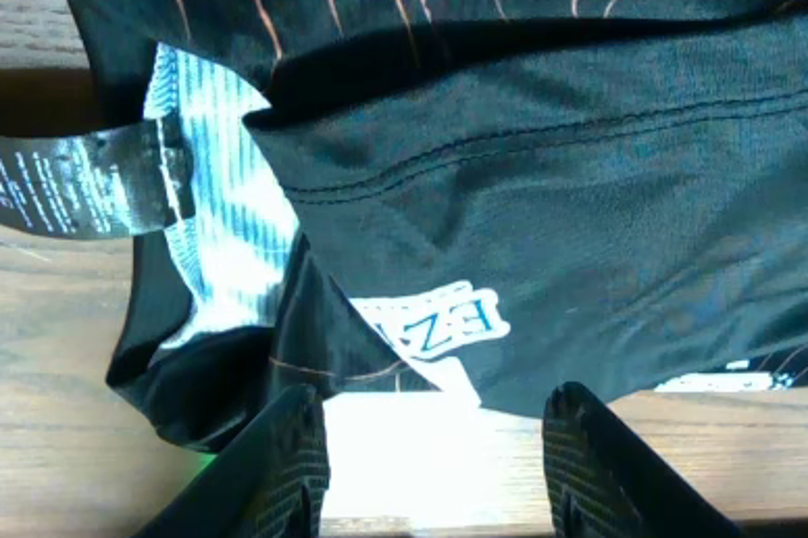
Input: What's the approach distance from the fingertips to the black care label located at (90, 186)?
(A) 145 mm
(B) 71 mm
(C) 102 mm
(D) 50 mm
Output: (D) 50 mm
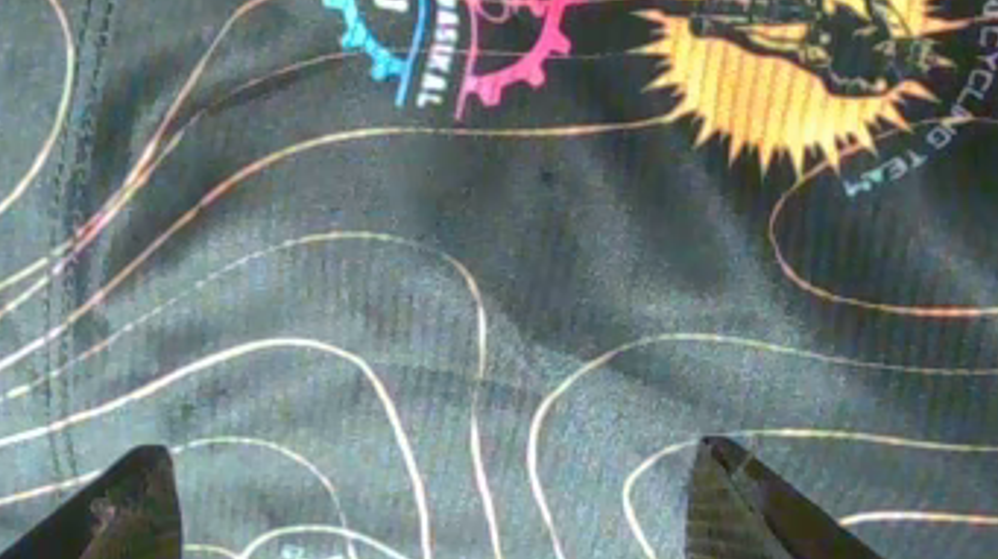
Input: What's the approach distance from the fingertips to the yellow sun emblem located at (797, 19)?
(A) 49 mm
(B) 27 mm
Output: (A) 49 mm
